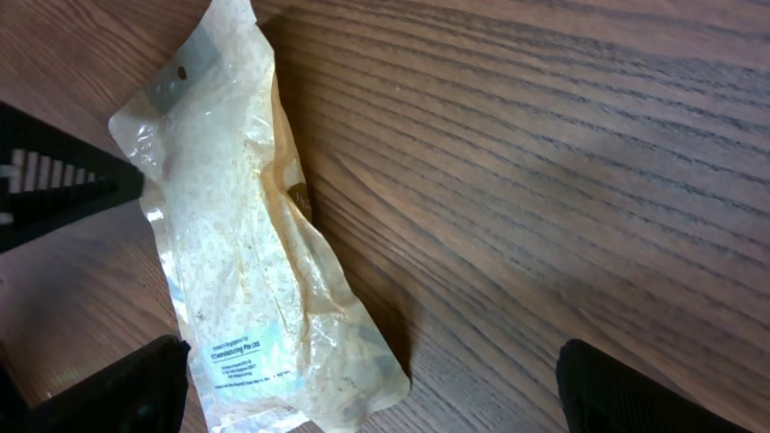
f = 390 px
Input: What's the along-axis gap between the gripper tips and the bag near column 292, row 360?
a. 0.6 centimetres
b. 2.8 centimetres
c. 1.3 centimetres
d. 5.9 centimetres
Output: d. 5.9 centimetres
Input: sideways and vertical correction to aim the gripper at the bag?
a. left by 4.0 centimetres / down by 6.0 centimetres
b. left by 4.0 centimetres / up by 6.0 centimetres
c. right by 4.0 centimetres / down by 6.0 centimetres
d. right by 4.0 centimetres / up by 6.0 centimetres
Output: a. left by 4.0 centimetres / down by 6.0 centimetres
